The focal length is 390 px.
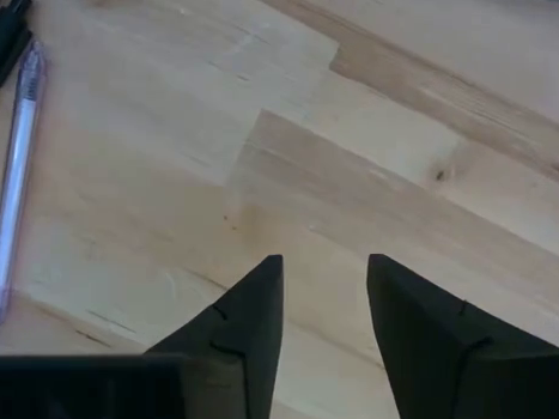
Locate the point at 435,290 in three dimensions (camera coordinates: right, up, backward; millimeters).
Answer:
(33, -17, -82)

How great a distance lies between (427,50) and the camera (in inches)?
7.37

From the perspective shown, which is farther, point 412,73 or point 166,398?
point 412,73

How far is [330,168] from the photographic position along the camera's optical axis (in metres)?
0.194

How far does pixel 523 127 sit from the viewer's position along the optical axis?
0.628 ft

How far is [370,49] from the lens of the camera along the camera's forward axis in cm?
18.7

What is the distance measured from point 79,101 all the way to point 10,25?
1.63 inches

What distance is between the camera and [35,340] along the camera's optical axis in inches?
8.03

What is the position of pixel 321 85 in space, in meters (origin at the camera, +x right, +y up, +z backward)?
(0.021, 0.060, -0.190)

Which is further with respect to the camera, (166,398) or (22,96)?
(22,96)

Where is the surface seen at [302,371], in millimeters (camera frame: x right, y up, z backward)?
(12, -87, -207)

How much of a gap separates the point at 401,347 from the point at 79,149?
175 mm

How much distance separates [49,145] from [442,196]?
196mm

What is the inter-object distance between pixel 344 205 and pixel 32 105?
0.155 m

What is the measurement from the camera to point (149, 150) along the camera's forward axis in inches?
7.60

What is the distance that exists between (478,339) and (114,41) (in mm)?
195

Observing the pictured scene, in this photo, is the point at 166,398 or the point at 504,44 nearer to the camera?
the point at 166,398

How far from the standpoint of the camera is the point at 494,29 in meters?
0.186

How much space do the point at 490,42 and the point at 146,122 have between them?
0.173 m

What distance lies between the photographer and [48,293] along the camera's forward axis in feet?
0.660

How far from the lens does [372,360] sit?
8.15 inches
